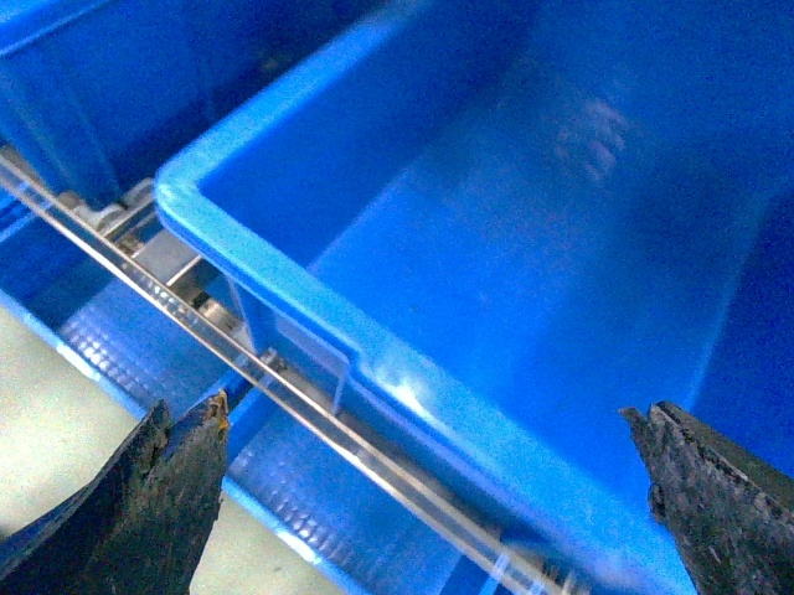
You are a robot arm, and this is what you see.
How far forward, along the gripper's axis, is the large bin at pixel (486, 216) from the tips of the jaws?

34.4 cm.

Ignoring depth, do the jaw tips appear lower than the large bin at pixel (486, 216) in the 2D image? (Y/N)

Y.

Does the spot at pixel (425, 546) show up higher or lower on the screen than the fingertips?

Lower.

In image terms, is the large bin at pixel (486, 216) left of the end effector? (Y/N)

N.

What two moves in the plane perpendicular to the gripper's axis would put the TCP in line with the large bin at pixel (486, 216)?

7.0 cm to the right; 8.3 cm down.

